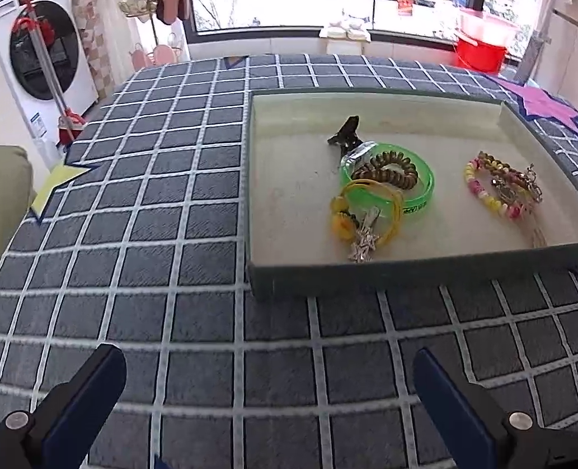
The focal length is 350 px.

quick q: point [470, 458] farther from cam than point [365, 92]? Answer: No
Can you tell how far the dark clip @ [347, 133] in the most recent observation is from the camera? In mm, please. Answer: Roughly 271 millimetres
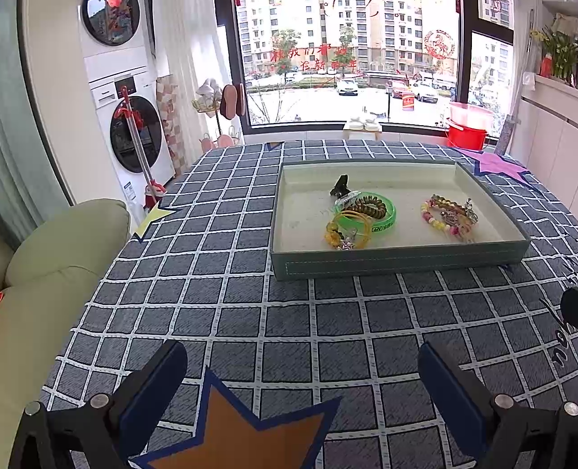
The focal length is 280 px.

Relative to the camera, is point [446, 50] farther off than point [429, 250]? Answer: Yes
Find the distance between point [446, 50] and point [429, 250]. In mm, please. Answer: Roughly 2190 millimetres
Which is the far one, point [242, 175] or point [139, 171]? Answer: Point [139, 171]
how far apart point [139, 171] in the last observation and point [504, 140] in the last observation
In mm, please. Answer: Roughly 2579 millimetres
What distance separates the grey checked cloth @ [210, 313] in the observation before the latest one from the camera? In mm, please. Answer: Roughly 195 millimetres
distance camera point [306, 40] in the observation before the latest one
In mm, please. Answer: Roughly 1798 millimetres
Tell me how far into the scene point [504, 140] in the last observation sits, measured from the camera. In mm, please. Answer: Roughly 1576 millimetres
